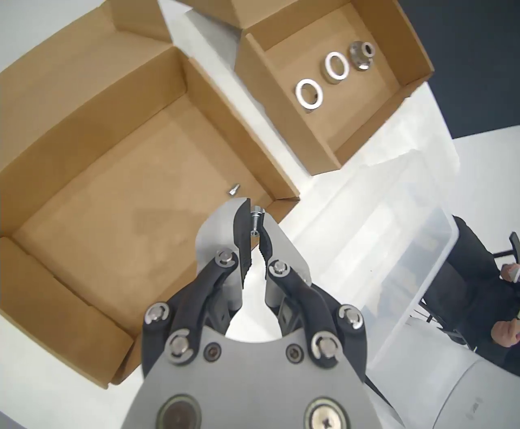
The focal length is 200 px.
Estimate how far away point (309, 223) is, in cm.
34.2
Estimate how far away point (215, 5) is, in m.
0.226
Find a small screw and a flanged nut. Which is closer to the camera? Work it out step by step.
Small screw: at (256, 215), depth ≈ 13.3 cm
Flanged nut: at (361, 54), depth ≈ 33.6 cm
Comparison: 13.3 < 33.6
Answer: small screw
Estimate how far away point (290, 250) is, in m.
0.106
